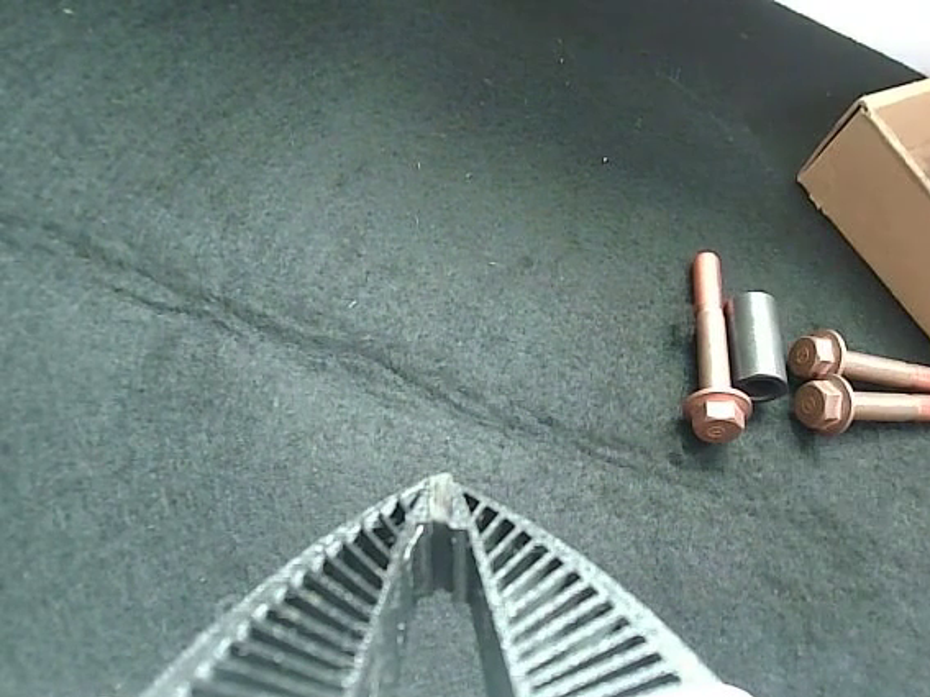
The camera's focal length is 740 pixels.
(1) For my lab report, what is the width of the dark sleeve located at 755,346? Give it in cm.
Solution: Around 1.7 cm
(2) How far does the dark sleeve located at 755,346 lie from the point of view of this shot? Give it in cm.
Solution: Around 23.6 cm
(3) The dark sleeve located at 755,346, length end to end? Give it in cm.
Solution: Around 3.7 cm
